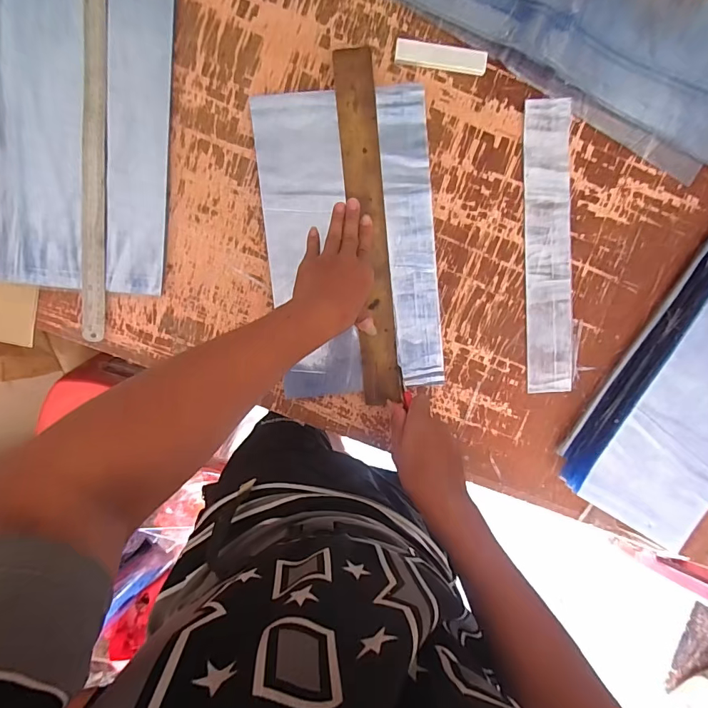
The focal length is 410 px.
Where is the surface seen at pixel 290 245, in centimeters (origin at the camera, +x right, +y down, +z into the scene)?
(-8.1, -13.8, 52.2)

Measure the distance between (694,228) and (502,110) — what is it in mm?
303

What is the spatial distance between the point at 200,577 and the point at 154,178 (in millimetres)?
471

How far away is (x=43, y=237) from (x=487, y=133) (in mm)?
575

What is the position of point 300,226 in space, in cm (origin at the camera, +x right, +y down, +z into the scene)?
(-6.7, -16.1, 52.0)

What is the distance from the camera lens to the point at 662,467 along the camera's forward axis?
20.37 inches

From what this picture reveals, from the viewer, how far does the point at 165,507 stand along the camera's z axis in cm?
126.9

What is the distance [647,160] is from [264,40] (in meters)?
0.518

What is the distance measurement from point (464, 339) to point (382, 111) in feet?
1.007

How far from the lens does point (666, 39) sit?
0.516 meters

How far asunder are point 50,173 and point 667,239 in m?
0.798

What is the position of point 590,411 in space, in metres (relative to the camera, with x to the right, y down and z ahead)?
(0.324, 0.079, 0.561)

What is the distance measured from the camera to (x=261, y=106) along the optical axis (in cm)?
50.2

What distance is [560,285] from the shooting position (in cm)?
55.1

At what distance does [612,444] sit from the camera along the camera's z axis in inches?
20.15

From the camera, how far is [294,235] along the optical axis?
0.521 meters

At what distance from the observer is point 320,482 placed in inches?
23.60

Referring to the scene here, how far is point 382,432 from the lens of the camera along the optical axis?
56.8cm
